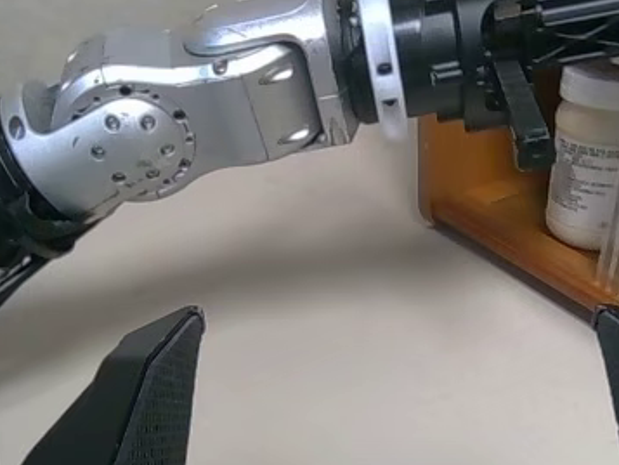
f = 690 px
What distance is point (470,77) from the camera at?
22.5 centimetres or so.
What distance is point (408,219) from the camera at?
42.0 centimetres or so.
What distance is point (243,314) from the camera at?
34.8 centimetres or so.
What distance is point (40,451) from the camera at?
7.3 centimetres or so.
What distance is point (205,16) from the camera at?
24.7 centimetres or so.
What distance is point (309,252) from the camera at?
39.7 centimetres or so.
